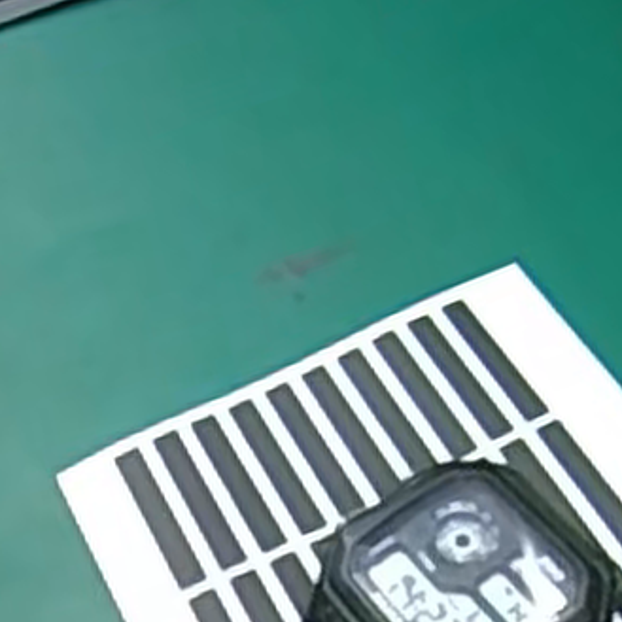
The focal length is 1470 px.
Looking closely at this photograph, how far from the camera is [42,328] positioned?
0.924 ft

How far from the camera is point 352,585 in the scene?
8.95 inches

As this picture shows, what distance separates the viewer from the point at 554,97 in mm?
304

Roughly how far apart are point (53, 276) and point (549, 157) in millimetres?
102

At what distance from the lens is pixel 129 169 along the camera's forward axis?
0.305 m

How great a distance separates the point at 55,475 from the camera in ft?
0.844

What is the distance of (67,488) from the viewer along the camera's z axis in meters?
0.256

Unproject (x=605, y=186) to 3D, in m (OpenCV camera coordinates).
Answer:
(0.059, -0.025, 0.291)

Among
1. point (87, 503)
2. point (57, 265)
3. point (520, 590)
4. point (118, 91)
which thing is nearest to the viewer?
point (520, 590)

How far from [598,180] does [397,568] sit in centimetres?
10.0

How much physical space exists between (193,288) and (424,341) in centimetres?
4.6

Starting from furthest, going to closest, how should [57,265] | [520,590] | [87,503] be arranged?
[57,265] > [87,503] > [520,590]

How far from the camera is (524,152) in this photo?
0.296m

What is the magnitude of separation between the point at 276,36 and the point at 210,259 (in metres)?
0.067

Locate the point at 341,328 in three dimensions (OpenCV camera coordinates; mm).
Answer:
(6, 3, 275)

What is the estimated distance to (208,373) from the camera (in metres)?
0.269

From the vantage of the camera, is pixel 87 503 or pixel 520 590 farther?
pixel 87 503

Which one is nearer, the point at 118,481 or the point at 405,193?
the point at 118,481

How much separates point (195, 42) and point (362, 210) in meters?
0.066

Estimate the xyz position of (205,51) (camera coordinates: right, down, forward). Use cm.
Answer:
(-2.4, -5.8, 32.7)

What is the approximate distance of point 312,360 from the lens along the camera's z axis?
0.270 meters

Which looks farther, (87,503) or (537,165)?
(537,165)

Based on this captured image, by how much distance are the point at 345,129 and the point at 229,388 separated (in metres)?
0.069
